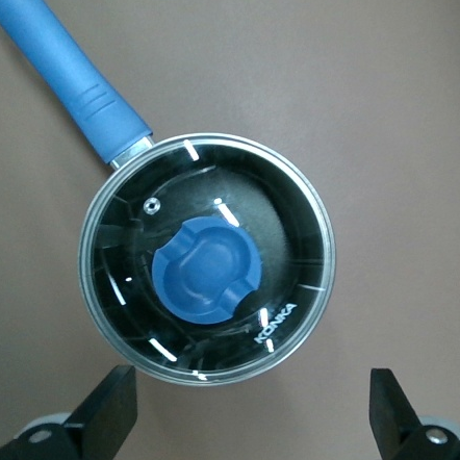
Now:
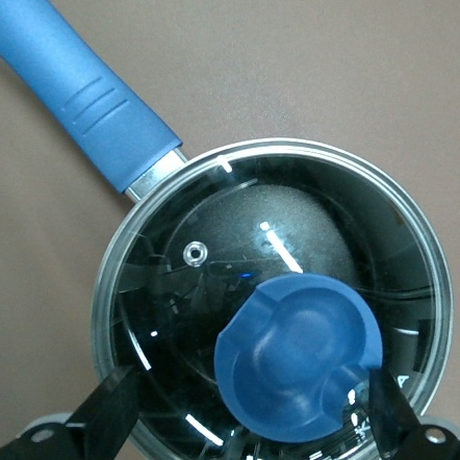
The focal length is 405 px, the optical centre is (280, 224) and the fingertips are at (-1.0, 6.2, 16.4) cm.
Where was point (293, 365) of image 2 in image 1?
[204, 277]
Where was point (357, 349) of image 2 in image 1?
[245, 270]
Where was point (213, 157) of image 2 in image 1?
[171, 143]
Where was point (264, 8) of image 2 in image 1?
[230, 36]
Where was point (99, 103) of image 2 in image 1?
[96, 101]
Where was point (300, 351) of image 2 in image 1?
[209, 268]
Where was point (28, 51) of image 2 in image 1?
[48, 60]
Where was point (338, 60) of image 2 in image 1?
[285, 79]
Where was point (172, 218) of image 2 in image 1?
[146, 188]
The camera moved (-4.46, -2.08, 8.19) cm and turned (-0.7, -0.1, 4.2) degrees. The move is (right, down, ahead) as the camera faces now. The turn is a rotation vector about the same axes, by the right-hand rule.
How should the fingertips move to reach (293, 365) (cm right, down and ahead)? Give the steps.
Match in image 1: (204, 277)
Lens distortion: small
Corrected for the turn = (204, 277) rotated by (0.7, 0.1, -4.2) degrees = (209, 277)
Shift in y = 277 - 365 = -88 px
Pixels from centre = 277 - 224 = 53 px
Depth = (focal length * move down - pixels from centre * move ahead) / shift = (405 * (-2.08) - 53 * 8.19) / (-88) = (-842.4 - 434.07) / (-88) = -1276.47 / (-88) = 14.5 cm
Right of the camera = (x - centre x) * depth / focal length = (293 - 280) * 14.5 / 405 = 0.5 cm
Down from the camera = (y - centre y) * depth / focal length = (365 - 224) * 14.5 / 405 = 5.0 cm
Offset = (right, down, depth) - fingertips = (0.5, 5.0, 14.5) - (-1.0, 6.2, 16.4) = (1.5, -1.2, -1.9) cm
Between the fingers? maybe
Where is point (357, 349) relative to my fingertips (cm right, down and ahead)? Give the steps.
Match in image 1: (245, 270)
Lens distortion: small
Corrected for the turn = (245, 270) rotated by (0.7, 0.1, -4.2) degrees = (249, 267)
Shift in x = 249 - 357 = -108 px
Pixels from centre = 249 - 280 = -31 px
Depth = (focal length * move right - pixels from centre * move ahead) / shift = (405 * (-4.46) - (-31) * 8.19) / (-108) = (-1806.3 - (-253.89)) / (-108) = -1552.41 / (-108) = 14.4 cm
Right of the camera = (x - centre x) * depth / focal length = (357 - 280) * 14.4 / 405 = 2.7 cm
Down from the camera = (y - centre y) * depth / focal length = (349 - 224) * 14.4 / 405 = 4.4 cm
Offset = (right, down, depth) - fingertips = (2.7, 4.4, 14.4) - (-1.0, 6.2, 16.4) = (3.7, -1.8, -2.0) cm
Between the fingers? no
